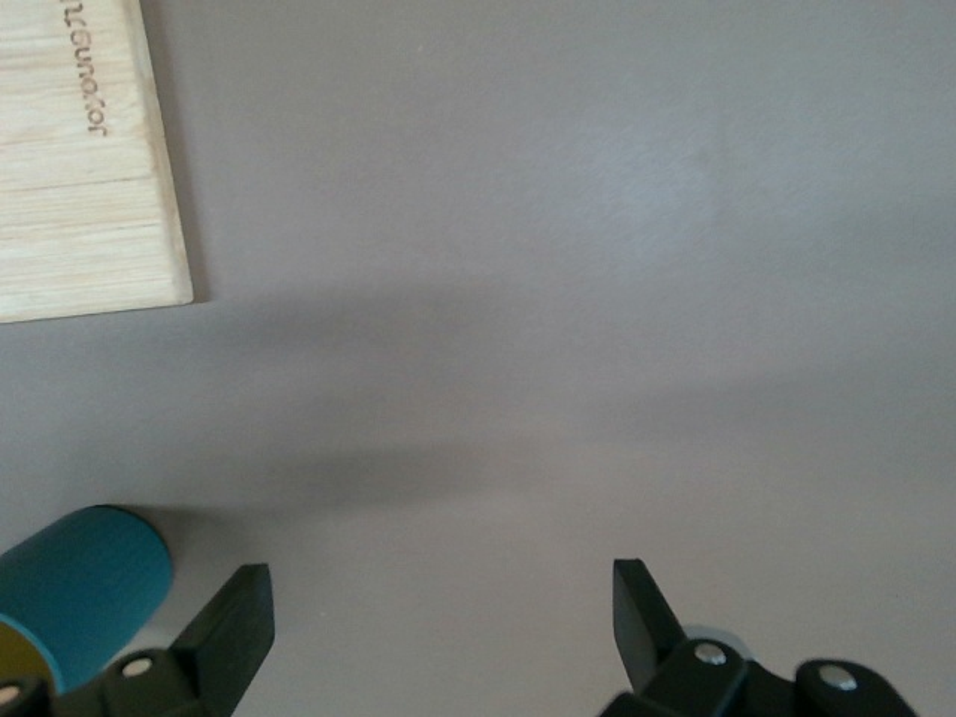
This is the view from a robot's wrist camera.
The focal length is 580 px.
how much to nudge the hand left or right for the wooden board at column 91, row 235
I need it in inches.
7.2in left
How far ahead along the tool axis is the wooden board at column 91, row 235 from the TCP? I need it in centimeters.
13.8cm
